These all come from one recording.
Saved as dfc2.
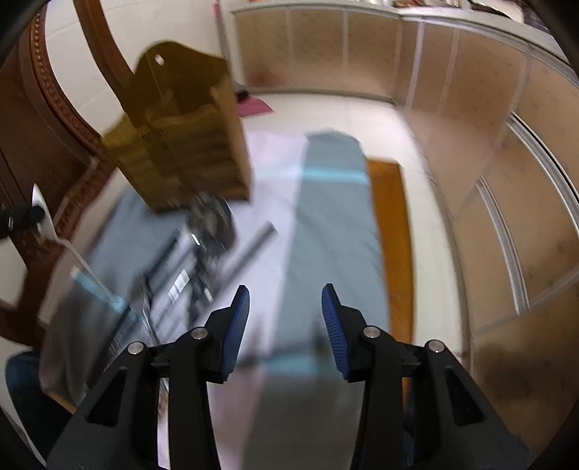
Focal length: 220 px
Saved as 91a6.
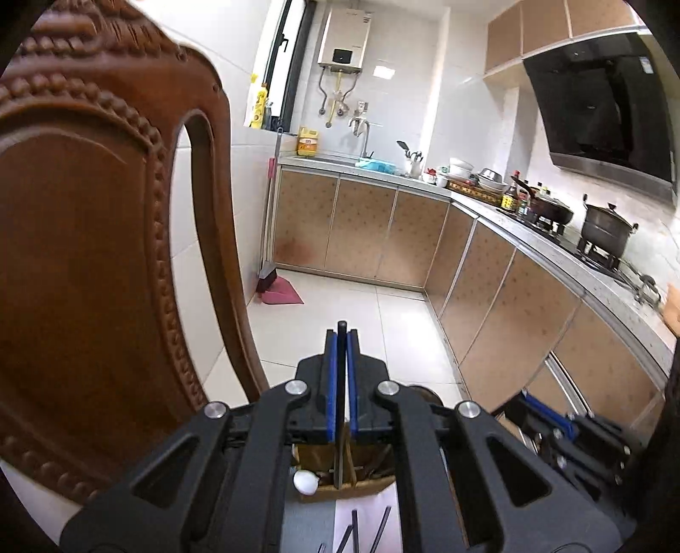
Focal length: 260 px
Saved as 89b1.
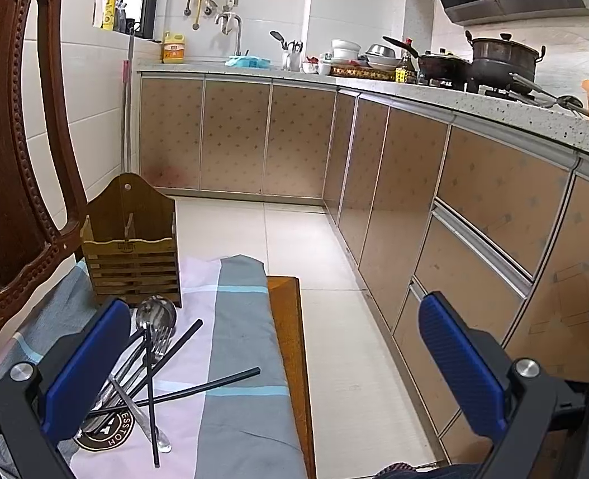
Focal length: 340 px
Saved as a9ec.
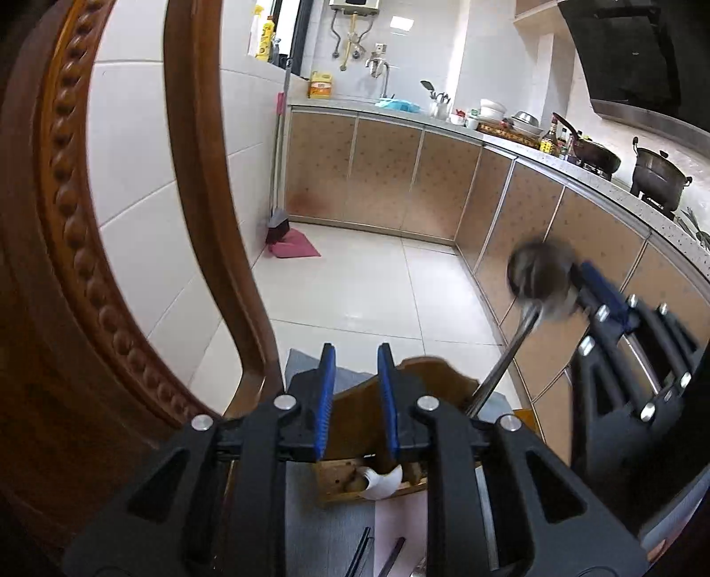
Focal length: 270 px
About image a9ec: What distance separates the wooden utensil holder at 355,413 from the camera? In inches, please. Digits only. 7
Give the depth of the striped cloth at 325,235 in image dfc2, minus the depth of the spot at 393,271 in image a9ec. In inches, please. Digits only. -48
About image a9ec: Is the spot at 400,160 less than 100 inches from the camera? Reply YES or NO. YES.
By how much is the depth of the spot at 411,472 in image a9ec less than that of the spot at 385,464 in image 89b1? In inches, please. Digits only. 21
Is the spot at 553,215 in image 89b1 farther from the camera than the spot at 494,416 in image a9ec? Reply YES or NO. YES.
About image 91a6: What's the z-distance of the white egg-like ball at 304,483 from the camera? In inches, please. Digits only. 9
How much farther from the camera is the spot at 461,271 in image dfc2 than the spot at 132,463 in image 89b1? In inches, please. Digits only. 12
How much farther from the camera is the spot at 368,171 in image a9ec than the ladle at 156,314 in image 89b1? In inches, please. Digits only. 42
